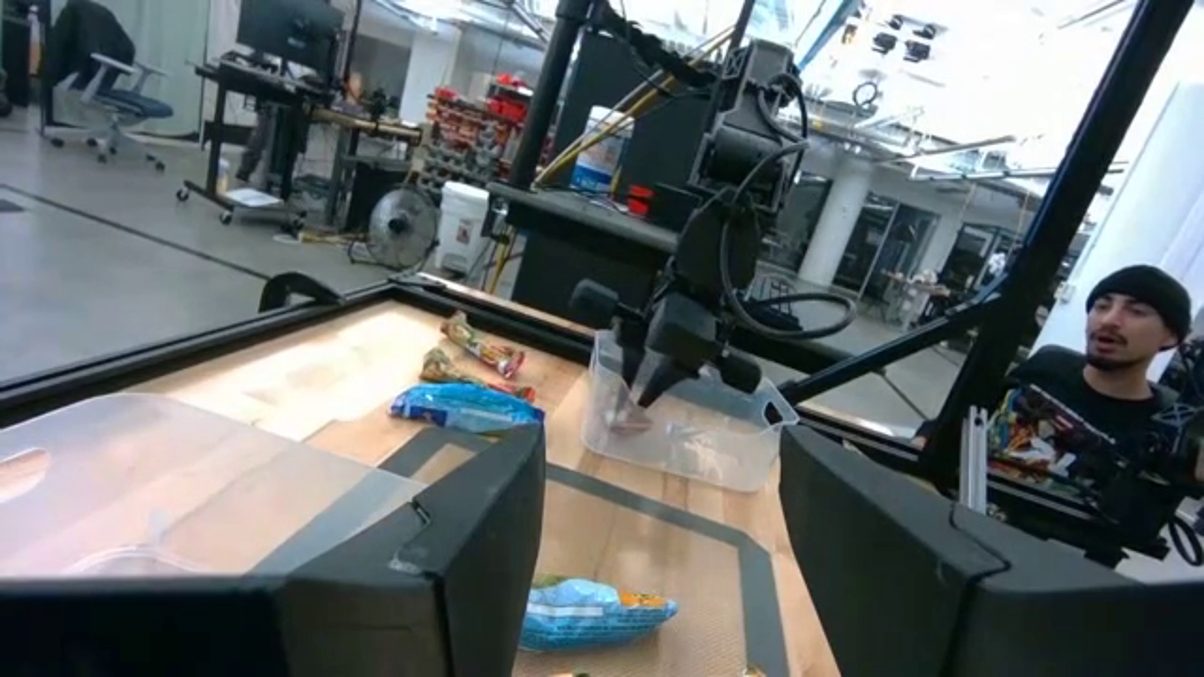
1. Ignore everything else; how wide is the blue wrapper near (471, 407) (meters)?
around 0.045 meters
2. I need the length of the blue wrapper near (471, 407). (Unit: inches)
around 4.9 inches
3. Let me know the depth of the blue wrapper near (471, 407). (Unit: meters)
around 0.548 meters
